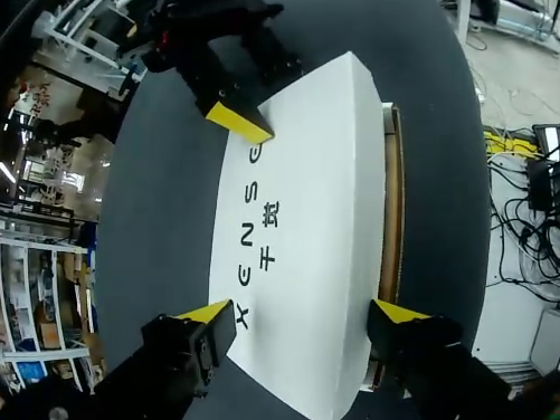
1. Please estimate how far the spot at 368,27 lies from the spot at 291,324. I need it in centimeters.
32.0 cm
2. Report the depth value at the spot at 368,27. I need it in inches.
8.4 in
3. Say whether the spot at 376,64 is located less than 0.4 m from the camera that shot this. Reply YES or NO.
YES
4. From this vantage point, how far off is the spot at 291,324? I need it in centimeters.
10.5 cm
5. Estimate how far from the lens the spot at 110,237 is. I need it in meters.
0.417 m
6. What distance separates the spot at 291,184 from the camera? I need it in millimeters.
122 mm
